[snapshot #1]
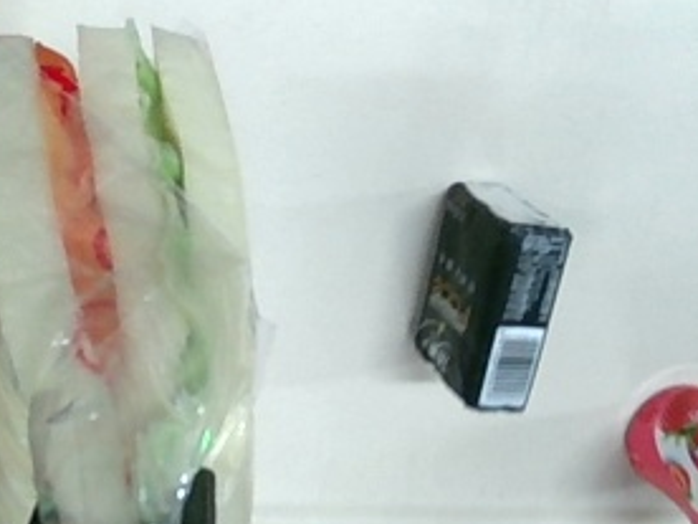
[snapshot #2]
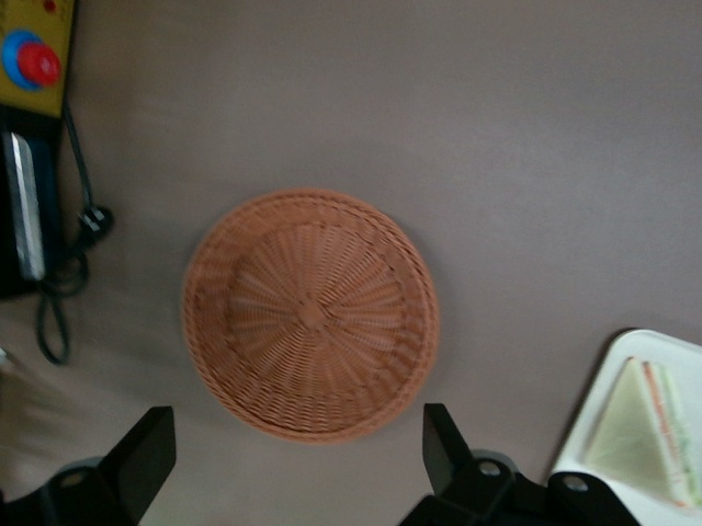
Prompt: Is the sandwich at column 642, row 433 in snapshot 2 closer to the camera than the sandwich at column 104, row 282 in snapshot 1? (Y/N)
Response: N.

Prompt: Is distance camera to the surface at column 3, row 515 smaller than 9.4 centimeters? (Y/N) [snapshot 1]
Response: N.

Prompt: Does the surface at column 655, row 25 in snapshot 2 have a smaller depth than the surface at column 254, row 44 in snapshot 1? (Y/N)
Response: N.

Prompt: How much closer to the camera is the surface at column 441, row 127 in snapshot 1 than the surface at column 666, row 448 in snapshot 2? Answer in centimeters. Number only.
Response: 11.9

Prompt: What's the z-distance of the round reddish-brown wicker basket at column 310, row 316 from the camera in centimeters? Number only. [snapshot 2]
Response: 52.2

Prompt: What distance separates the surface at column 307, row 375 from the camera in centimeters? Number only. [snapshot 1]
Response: 40.9

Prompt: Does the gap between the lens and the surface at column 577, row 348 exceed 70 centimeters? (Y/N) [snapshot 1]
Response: N.

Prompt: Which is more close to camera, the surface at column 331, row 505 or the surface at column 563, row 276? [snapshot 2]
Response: surface at column 563, row 276

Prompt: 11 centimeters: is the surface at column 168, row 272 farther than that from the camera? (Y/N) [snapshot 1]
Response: Y.

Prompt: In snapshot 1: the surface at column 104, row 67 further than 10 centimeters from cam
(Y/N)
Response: Y.

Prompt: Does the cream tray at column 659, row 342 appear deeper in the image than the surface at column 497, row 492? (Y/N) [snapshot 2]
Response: Y.

